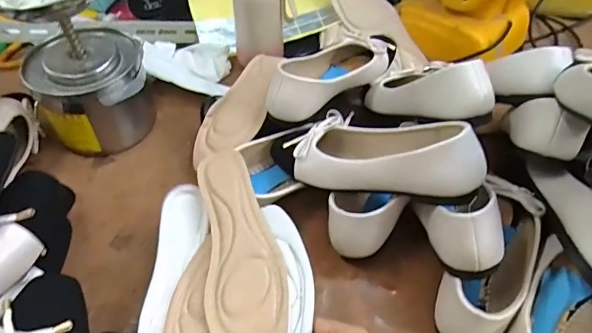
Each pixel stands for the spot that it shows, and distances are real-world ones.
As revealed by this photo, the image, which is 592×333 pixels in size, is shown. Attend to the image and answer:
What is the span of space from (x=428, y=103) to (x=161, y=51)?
42.3 cm

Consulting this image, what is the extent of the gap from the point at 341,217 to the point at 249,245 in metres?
0.10

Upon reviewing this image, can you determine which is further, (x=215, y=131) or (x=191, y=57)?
(x=191, y=57)

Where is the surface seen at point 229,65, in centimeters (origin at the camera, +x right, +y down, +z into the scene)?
(-10.6, -16.1, 69.6)

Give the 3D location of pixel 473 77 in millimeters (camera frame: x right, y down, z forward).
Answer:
(180, -90, 444)

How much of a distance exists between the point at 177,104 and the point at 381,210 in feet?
1.22

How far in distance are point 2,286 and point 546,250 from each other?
0.51m

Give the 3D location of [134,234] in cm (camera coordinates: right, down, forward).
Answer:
(-18.4, 7.8, 49.8)

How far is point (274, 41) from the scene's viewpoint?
660 mm

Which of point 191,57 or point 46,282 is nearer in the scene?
point 46,282

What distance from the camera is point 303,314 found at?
0.38 meters

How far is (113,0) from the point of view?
79.7cm

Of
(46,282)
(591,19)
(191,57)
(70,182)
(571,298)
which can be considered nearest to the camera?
(46,282)

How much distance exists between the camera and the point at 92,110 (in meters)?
0.53

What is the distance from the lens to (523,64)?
1.628 feet

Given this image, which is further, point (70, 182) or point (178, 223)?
point (70, 182)

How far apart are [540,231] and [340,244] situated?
21.2 centimetres

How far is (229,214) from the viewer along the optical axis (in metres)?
0.43

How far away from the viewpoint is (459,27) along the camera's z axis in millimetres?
672

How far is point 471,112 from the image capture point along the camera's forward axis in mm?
448

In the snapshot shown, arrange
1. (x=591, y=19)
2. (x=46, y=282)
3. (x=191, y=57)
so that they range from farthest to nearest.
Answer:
(x=591, y=19)
(x=191, y=57)
(x=46, y=282)

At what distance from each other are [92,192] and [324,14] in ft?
1.53

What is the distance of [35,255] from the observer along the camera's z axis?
0.38 m
